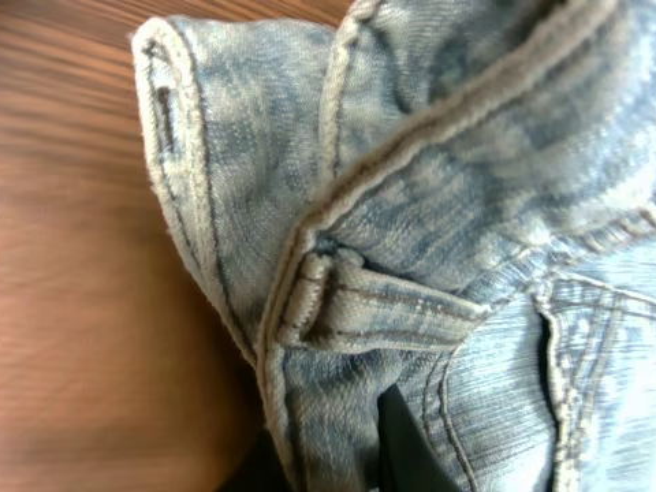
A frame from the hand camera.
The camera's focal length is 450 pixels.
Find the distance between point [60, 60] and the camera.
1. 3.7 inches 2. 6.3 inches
1
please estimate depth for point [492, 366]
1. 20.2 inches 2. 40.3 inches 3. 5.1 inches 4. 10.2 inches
3
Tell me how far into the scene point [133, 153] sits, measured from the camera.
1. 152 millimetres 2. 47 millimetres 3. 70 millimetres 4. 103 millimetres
4
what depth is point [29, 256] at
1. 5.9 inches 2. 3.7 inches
2
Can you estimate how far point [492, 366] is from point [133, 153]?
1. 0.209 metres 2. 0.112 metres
2
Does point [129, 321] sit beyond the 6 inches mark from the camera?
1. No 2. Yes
1
